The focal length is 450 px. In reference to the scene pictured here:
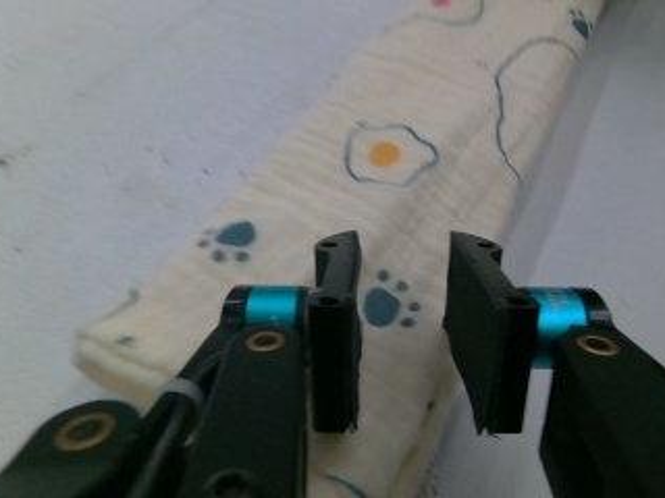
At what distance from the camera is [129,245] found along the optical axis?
152 mm

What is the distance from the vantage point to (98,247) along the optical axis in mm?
151

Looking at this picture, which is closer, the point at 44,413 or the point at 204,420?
the point at 204,420

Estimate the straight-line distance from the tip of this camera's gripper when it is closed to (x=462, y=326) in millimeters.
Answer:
27

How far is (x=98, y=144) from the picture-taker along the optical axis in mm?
177

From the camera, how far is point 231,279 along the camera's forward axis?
0.115 metres

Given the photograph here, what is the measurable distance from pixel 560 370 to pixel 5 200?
180 mm

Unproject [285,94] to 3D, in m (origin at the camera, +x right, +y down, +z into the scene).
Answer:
(-0.019, -0.066, 0.193)

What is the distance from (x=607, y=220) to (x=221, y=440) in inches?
6.10

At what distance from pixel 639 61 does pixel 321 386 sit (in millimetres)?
228

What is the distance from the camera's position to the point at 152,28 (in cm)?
22.0

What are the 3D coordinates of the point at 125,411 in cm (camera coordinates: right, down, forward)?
(-2.7, 2.1, 6.1)

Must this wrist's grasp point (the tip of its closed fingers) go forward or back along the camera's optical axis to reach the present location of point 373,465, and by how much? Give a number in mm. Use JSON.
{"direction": "back", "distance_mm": 27}

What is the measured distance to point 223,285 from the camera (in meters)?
0.113

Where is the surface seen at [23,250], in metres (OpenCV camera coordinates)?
(-0.099, 0.000, 0.151)

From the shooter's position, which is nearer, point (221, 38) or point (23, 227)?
point (23, 227)

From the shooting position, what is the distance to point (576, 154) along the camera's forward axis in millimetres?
173

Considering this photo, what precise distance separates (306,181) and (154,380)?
73mm

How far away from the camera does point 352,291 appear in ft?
0.261

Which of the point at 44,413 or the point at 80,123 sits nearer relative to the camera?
the point at 44,413

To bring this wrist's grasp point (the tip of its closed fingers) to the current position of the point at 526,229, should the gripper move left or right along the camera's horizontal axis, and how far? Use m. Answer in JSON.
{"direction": "right", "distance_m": 0.051}

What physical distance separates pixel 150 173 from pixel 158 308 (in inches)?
3.11

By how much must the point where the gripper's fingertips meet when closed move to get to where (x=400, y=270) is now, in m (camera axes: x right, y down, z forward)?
(0.001, -0.002, 0.003)

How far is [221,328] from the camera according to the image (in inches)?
3.20

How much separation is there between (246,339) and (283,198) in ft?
0.235

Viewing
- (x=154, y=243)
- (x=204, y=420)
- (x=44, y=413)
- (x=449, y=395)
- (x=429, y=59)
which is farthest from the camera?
(x=429, y=59)

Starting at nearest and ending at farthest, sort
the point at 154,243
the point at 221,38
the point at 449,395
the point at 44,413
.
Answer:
the point at 449,395, the point at 44,413, the point at 154,243, the point at 221,38
